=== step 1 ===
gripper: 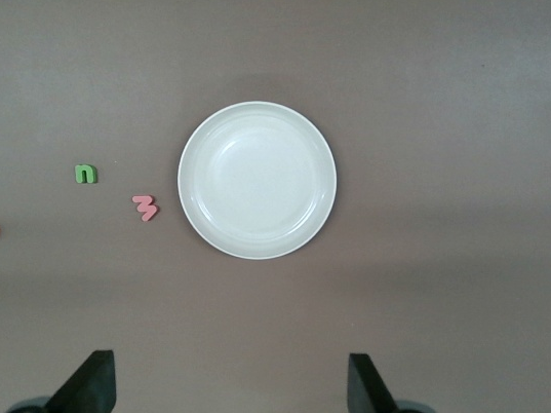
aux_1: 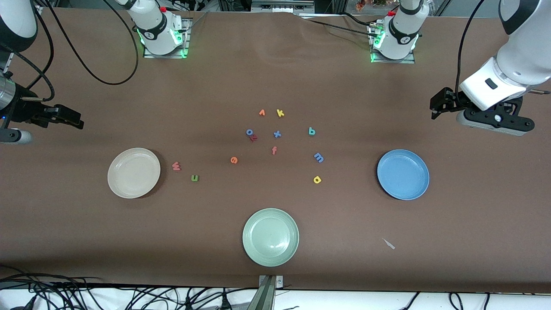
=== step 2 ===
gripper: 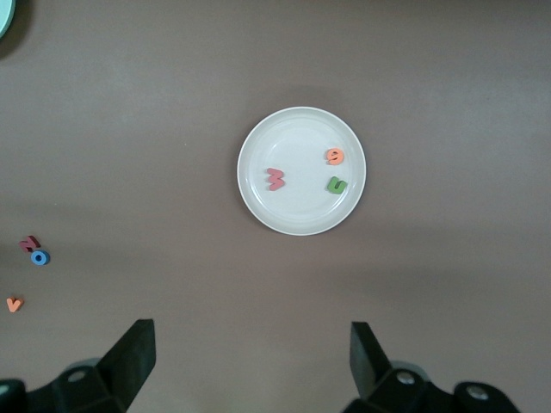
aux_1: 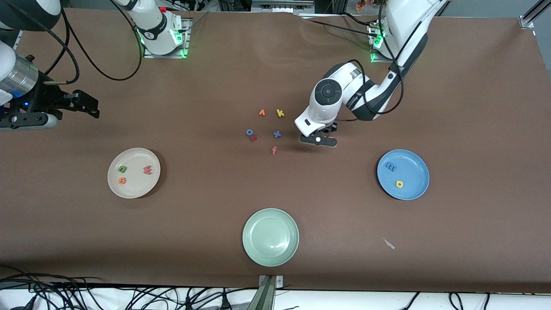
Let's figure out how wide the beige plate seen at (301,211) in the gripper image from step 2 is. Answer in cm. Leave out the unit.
19.9
